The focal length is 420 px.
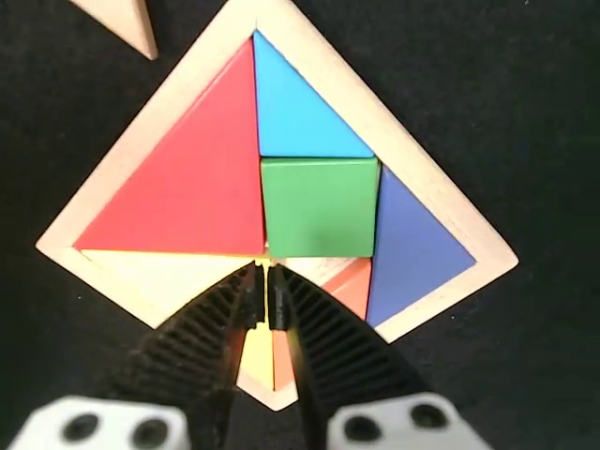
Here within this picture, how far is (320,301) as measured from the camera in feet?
0.362

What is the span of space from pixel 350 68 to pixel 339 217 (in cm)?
4.7

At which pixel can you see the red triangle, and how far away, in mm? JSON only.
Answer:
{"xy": [188, 187], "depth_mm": 141}

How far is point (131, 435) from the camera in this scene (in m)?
0.072

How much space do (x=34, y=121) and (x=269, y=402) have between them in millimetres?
145

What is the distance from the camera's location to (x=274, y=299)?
118mm

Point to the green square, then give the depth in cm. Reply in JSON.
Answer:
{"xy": [319, 207], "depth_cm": 14.1}

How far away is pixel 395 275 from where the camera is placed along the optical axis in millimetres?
156

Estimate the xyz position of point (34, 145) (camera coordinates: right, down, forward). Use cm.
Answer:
(-8.5, -2.4, 14.0)

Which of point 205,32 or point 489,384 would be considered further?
point 489,384

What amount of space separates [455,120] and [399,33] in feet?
0.104

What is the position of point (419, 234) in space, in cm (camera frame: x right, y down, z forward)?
(4.3, 0.5, 14.8)

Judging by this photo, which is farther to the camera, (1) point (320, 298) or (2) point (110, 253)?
(2) point (110, 253)

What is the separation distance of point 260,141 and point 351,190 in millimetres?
33

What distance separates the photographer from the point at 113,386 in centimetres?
8.3

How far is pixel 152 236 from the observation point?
0.151m

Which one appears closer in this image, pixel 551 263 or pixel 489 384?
pixel 551 263

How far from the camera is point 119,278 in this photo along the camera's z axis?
0.163m

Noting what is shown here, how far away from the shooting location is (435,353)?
18.1 centimetres
